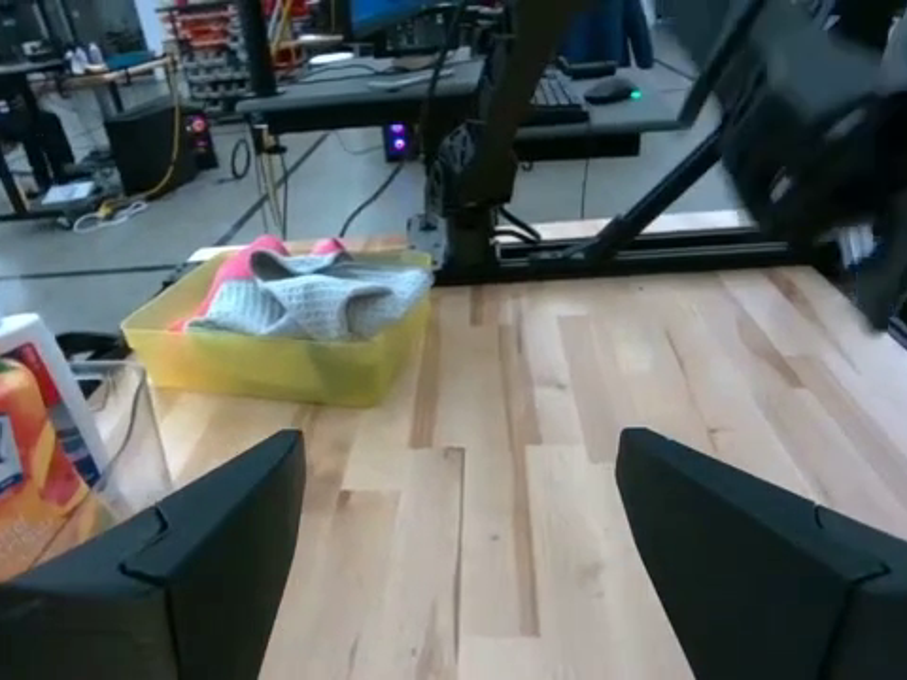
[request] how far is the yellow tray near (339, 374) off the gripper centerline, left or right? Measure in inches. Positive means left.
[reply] +2.7
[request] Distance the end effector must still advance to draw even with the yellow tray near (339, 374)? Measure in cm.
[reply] 36.7
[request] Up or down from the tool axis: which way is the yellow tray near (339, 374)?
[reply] down
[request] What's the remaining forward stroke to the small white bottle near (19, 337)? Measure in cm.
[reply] 24.3
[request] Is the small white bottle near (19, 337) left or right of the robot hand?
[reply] left
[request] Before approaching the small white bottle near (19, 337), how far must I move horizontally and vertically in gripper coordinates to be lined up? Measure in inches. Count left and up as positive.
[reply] +9.6, -2.5
